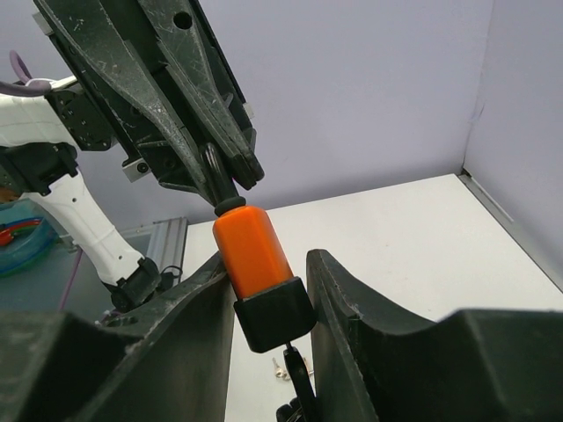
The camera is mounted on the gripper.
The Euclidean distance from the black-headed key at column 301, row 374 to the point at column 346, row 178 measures 80.0 centimeters.
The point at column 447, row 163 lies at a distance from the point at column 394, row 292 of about 42.6 centimeters.
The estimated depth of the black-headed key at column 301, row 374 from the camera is 11.6 centimeters.
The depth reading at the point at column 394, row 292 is 64.5 centimeters.
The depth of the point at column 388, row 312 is 7.5 centimeters.
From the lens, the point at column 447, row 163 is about 88.9 centimeters away.
